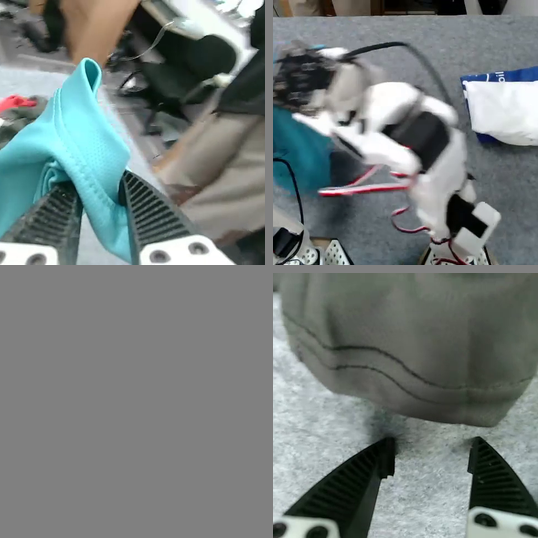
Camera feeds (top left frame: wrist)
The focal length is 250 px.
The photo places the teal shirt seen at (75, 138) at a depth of 0.4 ft.
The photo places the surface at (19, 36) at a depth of 6.4 ft.
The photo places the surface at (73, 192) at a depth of 0.3 ft.
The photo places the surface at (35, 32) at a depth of 6.6 ft.
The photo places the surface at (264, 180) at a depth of 2.4 ft.
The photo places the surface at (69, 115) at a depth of 0.4 ft.
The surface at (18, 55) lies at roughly 5.9 ft from the camera.
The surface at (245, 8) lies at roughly 6.7 ft from the camera.
